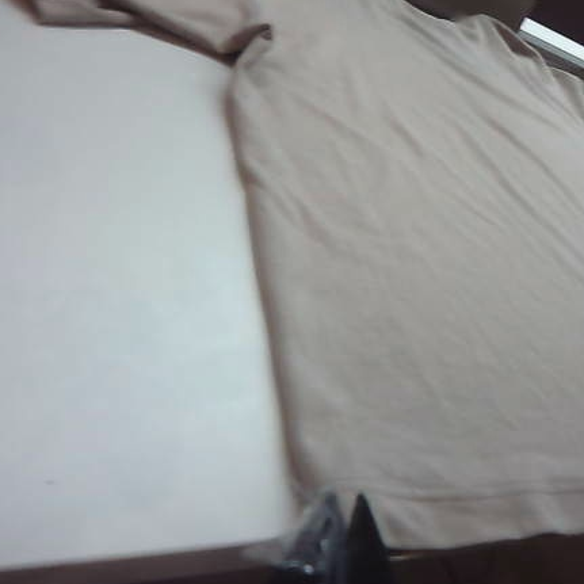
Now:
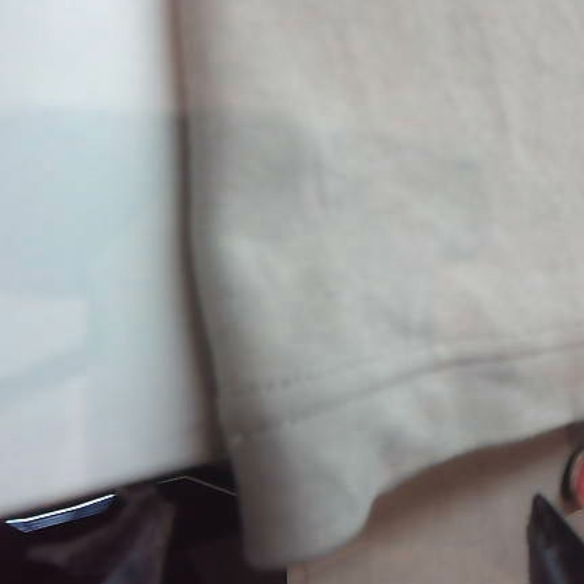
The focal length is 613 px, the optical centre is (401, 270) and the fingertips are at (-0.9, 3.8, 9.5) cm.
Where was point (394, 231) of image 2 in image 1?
[379, 438]
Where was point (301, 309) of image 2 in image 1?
[336, 460]
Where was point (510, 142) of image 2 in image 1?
[438, 399]
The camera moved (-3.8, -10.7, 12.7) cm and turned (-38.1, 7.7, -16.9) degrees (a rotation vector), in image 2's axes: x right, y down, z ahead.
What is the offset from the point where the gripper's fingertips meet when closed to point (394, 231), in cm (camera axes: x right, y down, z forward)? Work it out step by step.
Match in image 1: (379, 438)
Lens distortion: small
Without the rotation = (379, 438) rotated by (38.1, -7.7, 16.9) degrees = (304, -11)
Disparity in y = -11 − 231 = -242 px
Pixels from centre = -11 − 270 = -281 px
Depth = (focal length × move down − pixels from centre × move ahead) / disparity = (613 × (-10.7) − (-281) × 12.7) / (-242) = (-6559.1 − (-3568.7)) / (-242) = -2990.4 / (-242) = 12.4 cm
Right of the camera = (x − centre x) × depth / focal length = (394 − 401) × 12.4 / 613 = -0.1 cm
Down from the camera = (y − centre y) × depth / focal length = (231 − 270) × 12.4 / 613 = -0.8 cm
Offset = (right, down, depth) − fingertips = (-0.1, -0.8, 12.4) − (-0.9, 3.8, 9.5) = (0.8, -4.6, 2.9) cm
Is that point where the fingertips would close? no
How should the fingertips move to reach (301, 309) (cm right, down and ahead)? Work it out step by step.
Match in image 1: (336, 460)
Lens distortion: small
Without the rotation = (336, 460) rotated by (38.1, -7.7, 16.9) degrees = (253, -2)
Disparity in y = -2 − 309 = -311 px
Pixels from centre = -2 − 270 = -272 px
Depth = (focal length × move down − pixels from centre × move ahead) / disparity = (613 × (-10.7) − (-272) × 12.7) / (-311) = (-6559.1 − (-3454.4)) / (-311) = -3104.7 / (-311) = 10.0 cm
Right of the camera = (x − centre x) × depth / focal length = (301 − 401) × 10.0 / 613 = -1.6 cm
Down from the camera = (y − centre y) × depth / focal length = (309 − 270) × 10.0 / 613 = 0.6 cm
Offset = (right, down, depth) − fingertips = (-1.6, 0.6, 10.0) − (-0.9, 3.8, 9.5) = (-0.7, -3.2, 0.5) cm
Is that point where the fingertips would close? no
